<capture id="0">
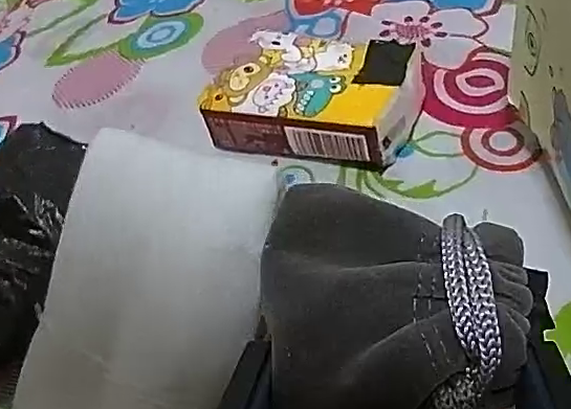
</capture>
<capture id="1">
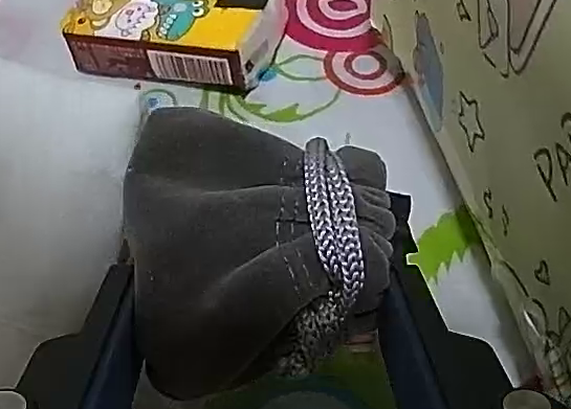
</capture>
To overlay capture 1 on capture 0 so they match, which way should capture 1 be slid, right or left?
right
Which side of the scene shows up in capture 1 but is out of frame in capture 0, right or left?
right
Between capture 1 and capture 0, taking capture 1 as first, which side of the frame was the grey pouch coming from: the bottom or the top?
the top
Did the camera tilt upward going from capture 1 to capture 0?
yes
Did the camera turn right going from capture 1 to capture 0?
no
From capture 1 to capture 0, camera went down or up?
up
